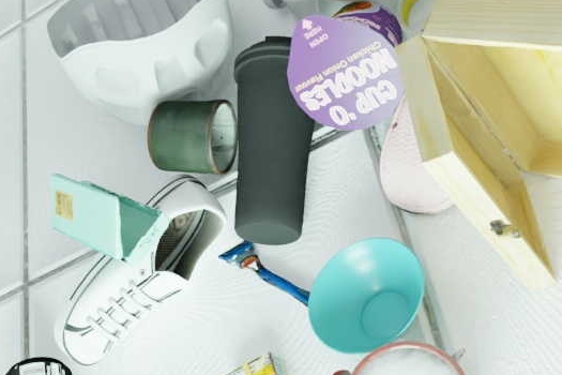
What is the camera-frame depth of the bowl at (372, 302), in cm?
94.1
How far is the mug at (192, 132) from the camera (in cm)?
113.2
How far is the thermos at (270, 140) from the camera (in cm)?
109.2
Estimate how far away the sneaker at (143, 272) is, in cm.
109.3
